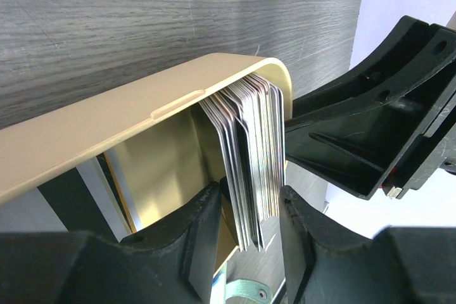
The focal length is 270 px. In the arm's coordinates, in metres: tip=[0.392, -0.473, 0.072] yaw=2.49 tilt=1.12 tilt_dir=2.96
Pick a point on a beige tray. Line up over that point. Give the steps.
Beige tray: at (168, 158)
Where the gripper would land: (248, 186)
Gap right in the picture ~ -0.019 m
Gap up in the picture ~ 0.017 m
Picture right, in the arm's axes = (cos(yaw), sin(yaw)) = (cos(2.49), sin(2.49)) = (-0.795, 0.606)
Picture up, in the arm's axes = (-sin(yaw), cos(yaw)) = (-0.606, -0.795)
Move = gap right * picture right + gap up * picture up = -0.019 * (-0.795, 0.606) + 0.017 * (-0.606, -0.795) = (0.005, -0.025) m
New position = tip + move = (0.392, -0.473) + (0.005, -0.025) = (0.397, -0.498) m
Length of the move = sqrt(0.005**2 + (-0.025)**2) = 0.025 m
Lined up to begin with (within 0.02 m)? 0.025 >= 0.02, so no
